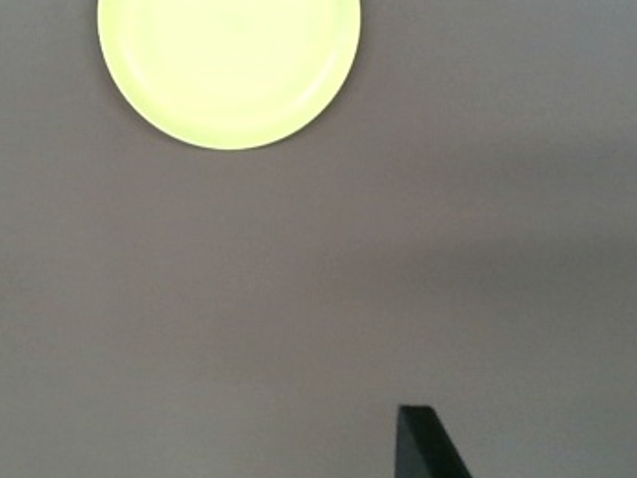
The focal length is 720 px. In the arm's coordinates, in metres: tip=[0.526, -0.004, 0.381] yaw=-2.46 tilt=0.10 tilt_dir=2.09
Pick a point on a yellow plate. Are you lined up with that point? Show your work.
Yellow plate: at (231, 13)
Where the gripper would land: (229, 137)
Error right in the image ≈ 0.003 m
Error up in the image ≈ 0.090 m
Image right, in the arm's axes = (cos(yaw), sin(yaw)) = (cos(-2.46), sin(-2.46)) = (-0.777, -0.630)
Image up, in the arm's axes = (-sin(yaw), cos(yaw)) = (0.630, -0.777)
Move = error right · image right + error up · image up = 0.003 · (-0.777, -0.630) + 0.090 · (0.630, -0.777) = (0.054, -0.072) m
Goal = tip + move = (0.526, -0.004) + (0.054, -0.072) = (0.580, -0.076) m
Distance to move = √(0.054² + (-0.072)²) = 0.090 m
Lined up (within 0.02 m)? 0.090 ≥ 0.02, so no
